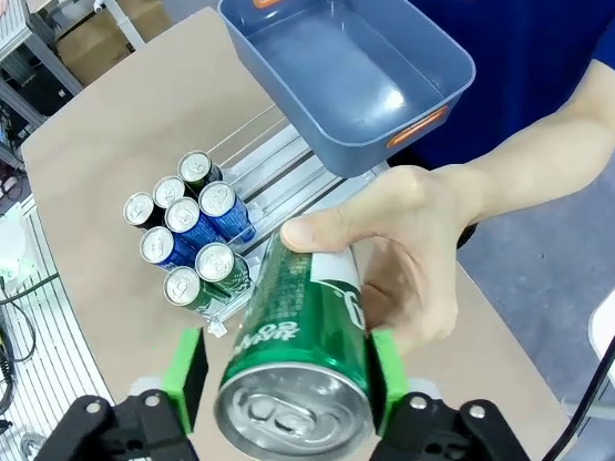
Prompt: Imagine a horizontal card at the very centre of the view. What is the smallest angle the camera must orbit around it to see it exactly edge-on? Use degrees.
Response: 70°.

